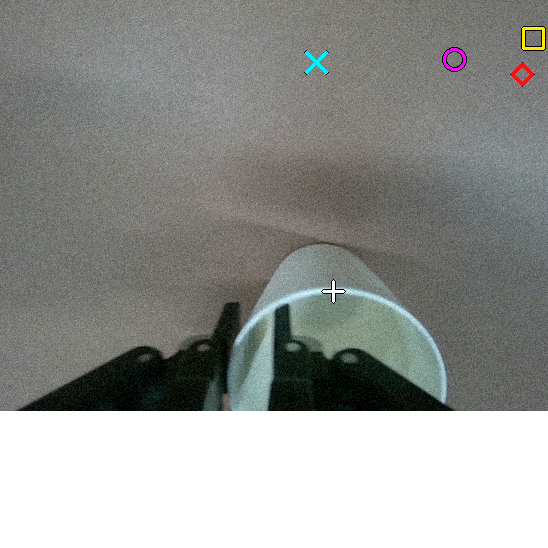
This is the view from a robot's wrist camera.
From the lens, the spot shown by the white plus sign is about 4.3 inches away.
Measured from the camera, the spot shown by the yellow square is 6.6 inches away.
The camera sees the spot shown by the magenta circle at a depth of 6.7 inches.
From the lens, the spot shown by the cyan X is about 6.8 inches away.
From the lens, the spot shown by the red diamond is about 6.7 inches away.
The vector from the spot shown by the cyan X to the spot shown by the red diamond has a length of 4.2 inches.
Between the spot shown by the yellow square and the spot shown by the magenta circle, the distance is 1.5 inches.
